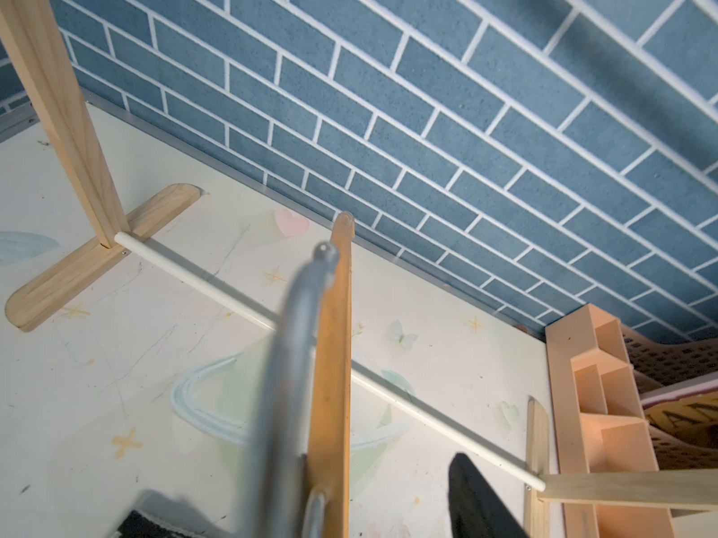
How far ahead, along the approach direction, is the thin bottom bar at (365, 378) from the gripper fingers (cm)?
23.0 centimeters
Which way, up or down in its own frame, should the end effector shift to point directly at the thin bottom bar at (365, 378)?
down
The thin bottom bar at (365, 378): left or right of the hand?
left
